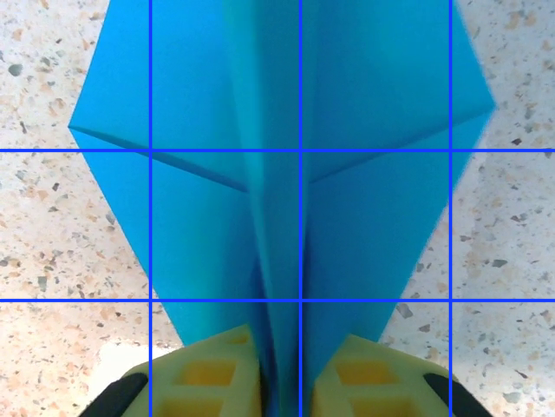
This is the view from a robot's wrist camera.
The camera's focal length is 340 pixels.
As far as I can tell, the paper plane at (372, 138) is 83 mm from the camera.
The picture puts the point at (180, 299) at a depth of 92 mm.
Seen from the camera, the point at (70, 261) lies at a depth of 93 mm.
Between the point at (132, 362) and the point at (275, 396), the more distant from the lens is the point at (132, 362).
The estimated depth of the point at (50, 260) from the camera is 93 mm.
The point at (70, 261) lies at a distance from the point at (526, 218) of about 124 mm.
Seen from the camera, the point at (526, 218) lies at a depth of 89 mm.
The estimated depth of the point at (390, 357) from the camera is 68 mm.
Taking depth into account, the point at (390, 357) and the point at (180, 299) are 55 mm apart.
